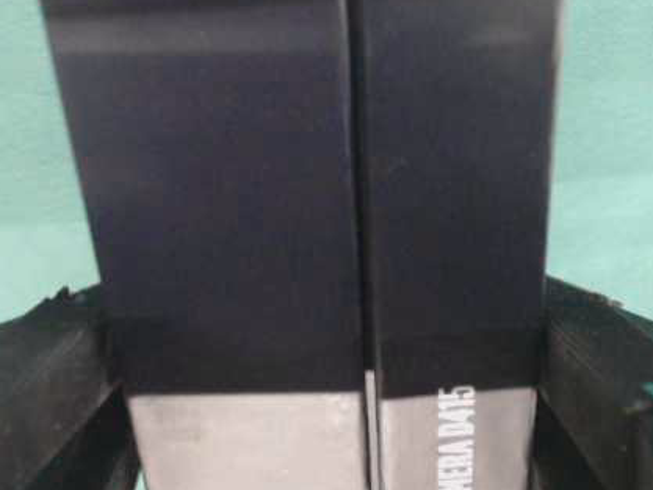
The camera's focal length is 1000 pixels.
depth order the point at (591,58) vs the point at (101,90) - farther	The point at (591,58)
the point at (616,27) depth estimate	20.3 cm
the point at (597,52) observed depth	20.5 cm
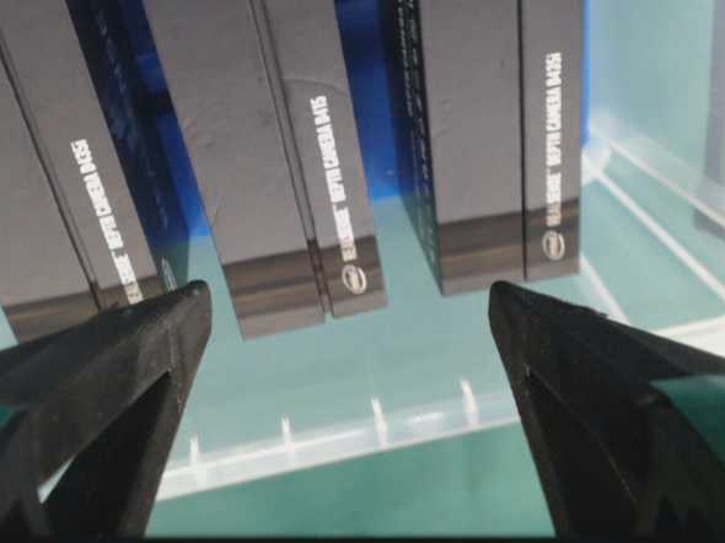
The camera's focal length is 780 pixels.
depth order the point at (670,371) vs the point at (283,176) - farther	The point at (283,176)
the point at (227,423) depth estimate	26.0 cm
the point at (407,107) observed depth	28.8 cm
